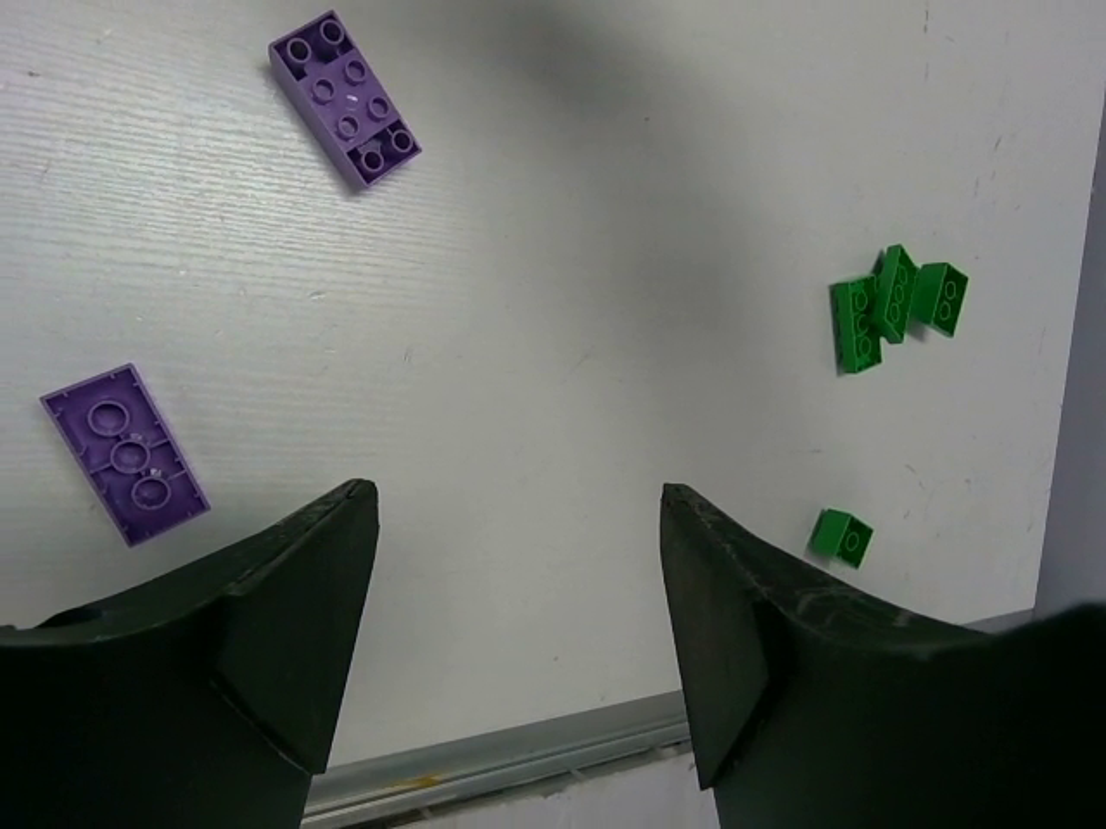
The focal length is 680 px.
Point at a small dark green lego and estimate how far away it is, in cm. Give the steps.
Position in the image: (842, 536)
Opposite edges: (816, 527), (866, 546)
Apparent size = sqrt((866 - 816)^2 + (546 - 527)^2) = 53 px
True size: about 3.9 cm
Depth = focal length * true size / apparent size = 680 * 3.9 / 53 = 50.0 cm
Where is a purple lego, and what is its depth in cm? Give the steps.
Position in the image: (106, 415)
Opposite edges: (86, 380), (168, 529)
Apparent size = sqrt((168 - 86)^2 + (529 - 380)^2) = 170 px
True size: about 6.3 cm
Depth = focal length * true size / apparent size = 680 * 6.3 / 170 = 25.2 cm
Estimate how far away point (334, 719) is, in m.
0.119
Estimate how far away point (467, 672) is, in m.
0.359
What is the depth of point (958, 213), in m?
0.525
